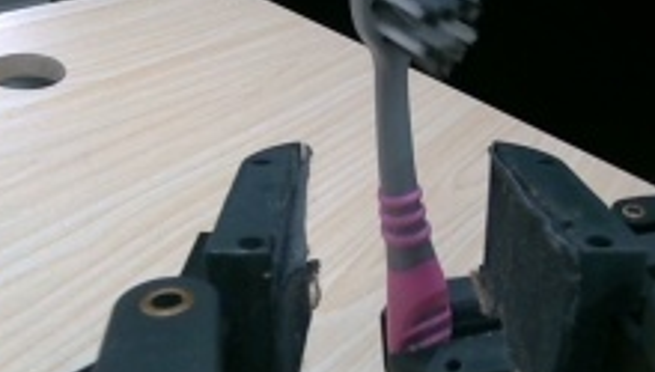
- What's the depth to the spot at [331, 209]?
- 0.366 meters
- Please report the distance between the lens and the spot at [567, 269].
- 0.073 meters
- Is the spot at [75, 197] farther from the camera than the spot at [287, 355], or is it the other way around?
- the spot at [75, 197]
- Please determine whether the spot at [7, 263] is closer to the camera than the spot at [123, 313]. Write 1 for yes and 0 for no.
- 0
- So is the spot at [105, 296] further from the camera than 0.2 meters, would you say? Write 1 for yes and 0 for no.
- 1
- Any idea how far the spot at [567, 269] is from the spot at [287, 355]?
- 0.037 meters
